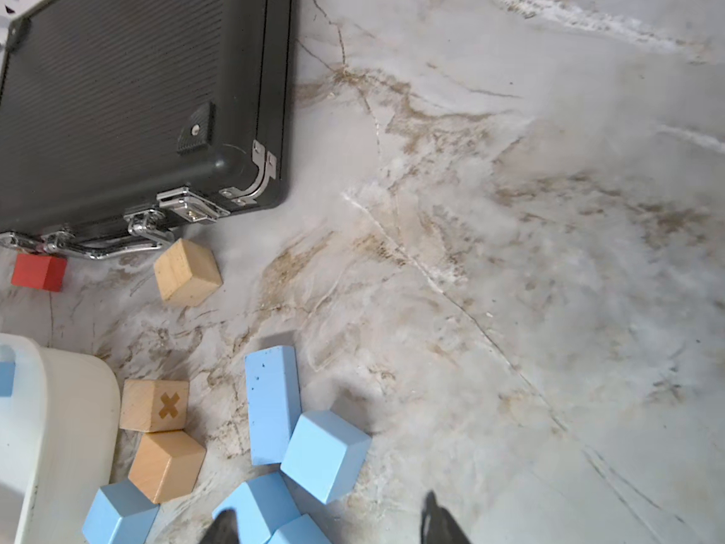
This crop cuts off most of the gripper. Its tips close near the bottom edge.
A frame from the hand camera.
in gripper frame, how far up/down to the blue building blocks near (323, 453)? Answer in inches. down 2.9
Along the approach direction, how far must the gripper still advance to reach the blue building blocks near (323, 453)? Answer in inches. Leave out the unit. 3.6
